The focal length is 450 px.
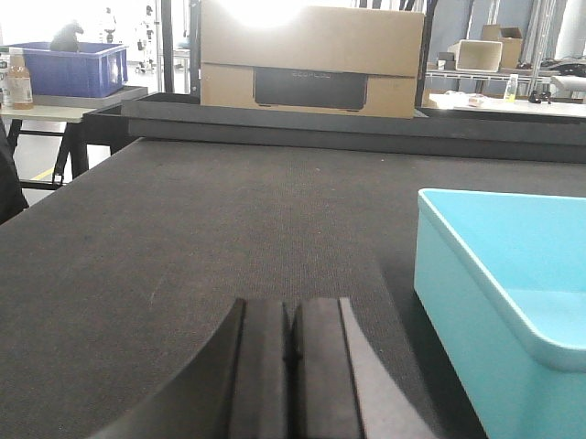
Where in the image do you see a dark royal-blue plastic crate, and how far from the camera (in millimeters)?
(72, 69), 1464 millimeters

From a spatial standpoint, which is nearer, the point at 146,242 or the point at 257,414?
the point at 257,414

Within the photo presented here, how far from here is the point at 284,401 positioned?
7.5 cm

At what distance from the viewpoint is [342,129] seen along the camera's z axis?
96.1 centimetres

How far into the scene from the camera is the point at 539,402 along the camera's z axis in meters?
0.227

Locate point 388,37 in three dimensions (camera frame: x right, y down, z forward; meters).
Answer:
(0.221, -0.340, 0.938)

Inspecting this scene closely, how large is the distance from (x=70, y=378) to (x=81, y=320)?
6.8cm

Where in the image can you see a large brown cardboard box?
[311,59]

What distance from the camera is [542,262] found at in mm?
448

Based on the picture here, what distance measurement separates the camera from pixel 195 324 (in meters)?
0.380

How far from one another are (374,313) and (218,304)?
0.141 m

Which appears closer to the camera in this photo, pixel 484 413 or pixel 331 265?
pixel 484 413

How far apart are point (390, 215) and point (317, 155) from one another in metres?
0.319

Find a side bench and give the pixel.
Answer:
(69, 100)

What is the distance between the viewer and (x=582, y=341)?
0.385 meters

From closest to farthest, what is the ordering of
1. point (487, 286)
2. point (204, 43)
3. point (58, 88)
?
point (487, 286) < point (204, 43) < point (58, 88)

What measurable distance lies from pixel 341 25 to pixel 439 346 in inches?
28.89

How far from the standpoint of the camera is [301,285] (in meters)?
0.444

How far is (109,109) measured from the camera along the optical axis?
4.690ft

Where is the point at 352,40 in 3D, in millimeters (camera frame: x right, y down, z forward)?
(145, -331, 935)
